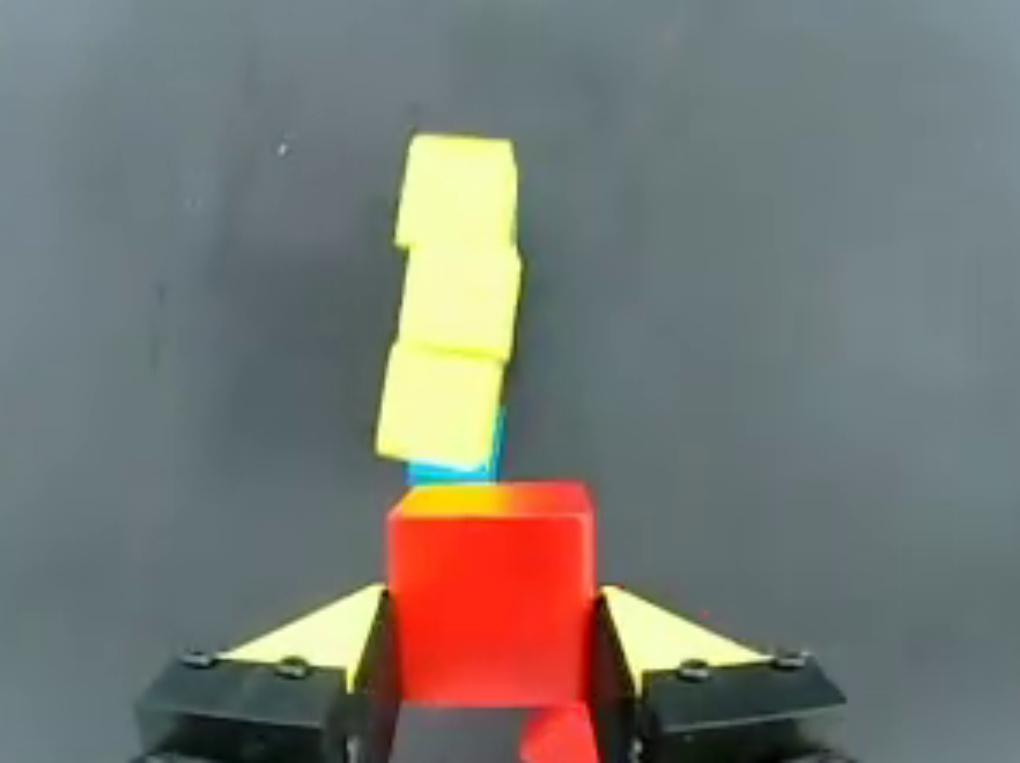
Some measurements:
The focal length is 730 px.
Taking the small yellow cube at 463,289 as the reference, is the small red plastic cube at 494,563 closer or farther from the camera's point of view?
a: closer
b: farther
a
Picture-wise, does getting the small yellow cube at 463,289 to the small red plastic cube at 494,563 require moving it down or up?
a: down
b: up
a
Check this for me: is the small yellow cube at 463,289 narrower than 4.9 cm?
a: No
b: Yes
b
